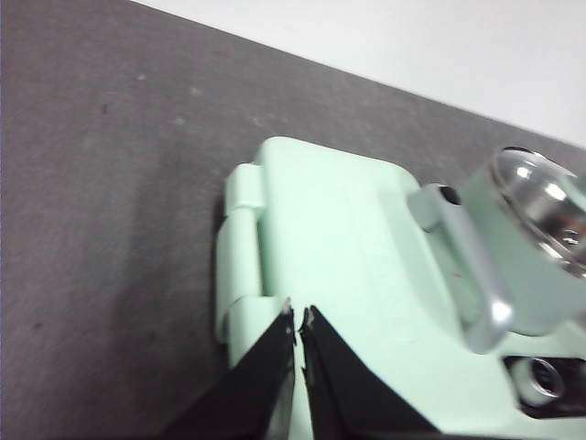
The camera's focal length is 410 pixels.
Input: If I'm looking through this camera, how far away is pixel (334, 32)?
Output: Somewhere near 69.2cm.
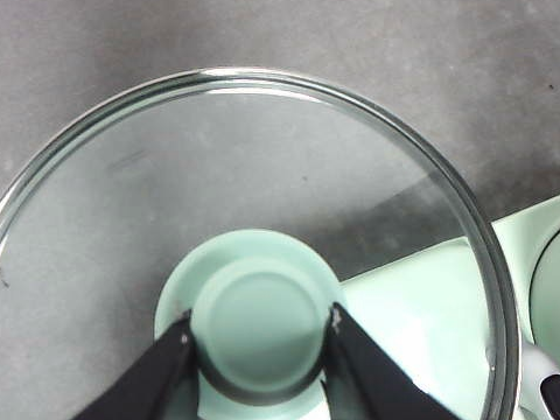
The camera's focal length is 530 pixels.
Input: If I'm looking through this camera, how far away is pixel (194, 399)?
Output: Somewhere near 11.1cm.
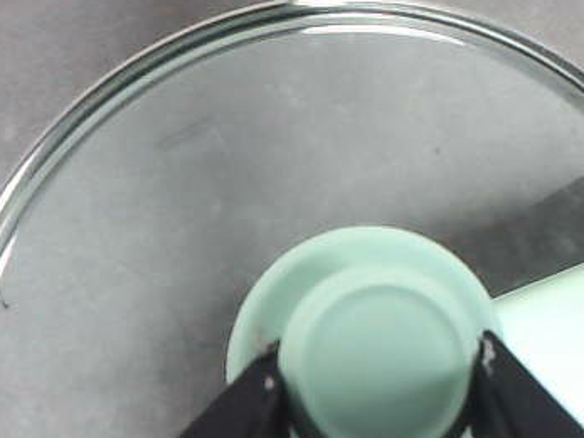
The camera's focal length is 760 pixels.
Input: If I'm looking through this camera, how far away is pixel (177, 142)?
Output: Somewhere near 40.9cm.
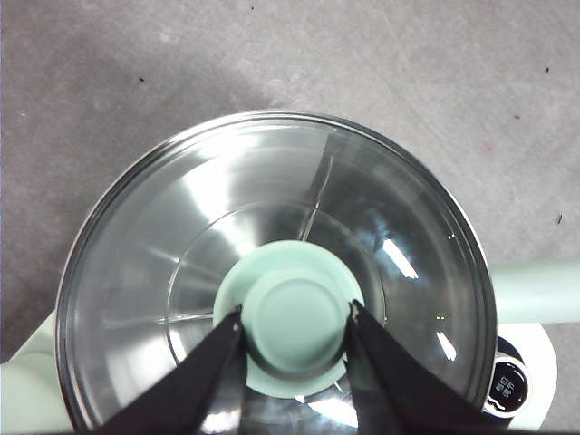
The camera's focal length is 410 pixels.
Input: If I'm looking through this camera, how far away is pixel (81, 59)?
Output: Somewhere near 30.8cm.
